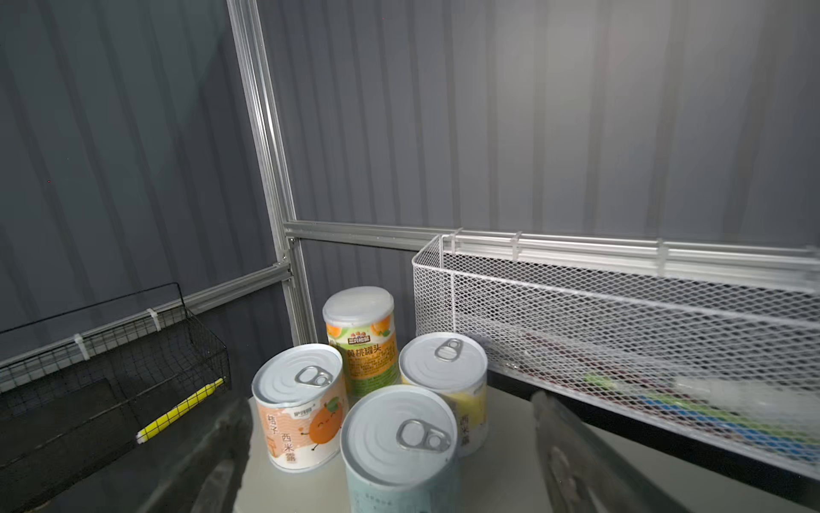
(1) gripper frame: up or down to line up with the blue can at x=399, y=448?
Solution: Down
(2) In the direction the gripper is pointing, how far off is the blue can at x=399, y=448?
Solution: Approximately 1.7 inches
